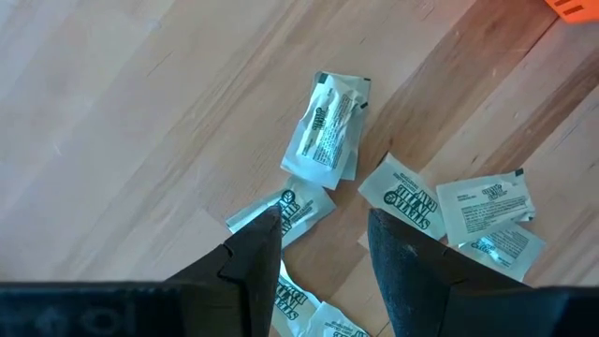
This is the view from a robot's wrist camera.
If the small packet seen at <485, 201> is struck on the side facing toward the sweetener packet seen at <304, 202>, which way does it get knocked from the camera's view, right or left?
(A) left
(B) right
B

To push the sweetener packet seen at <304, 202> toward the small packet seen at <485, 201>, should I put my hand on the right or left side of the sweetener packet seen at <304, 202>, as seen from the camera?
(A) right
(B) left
B

